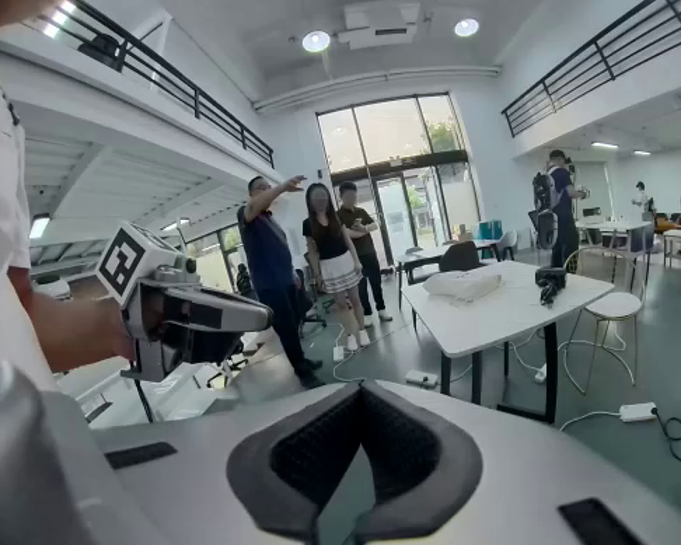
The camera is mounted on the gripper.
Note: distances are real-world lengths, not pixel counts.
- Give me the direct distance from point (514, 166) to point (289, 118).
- Straight line: 5.86 m.
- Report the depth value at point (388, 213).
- 4.98 m.
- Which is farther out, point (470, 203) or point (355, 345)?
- Farther: point (470, 203)
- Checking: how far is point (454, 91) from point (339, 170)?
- Roughly 3.72 m.
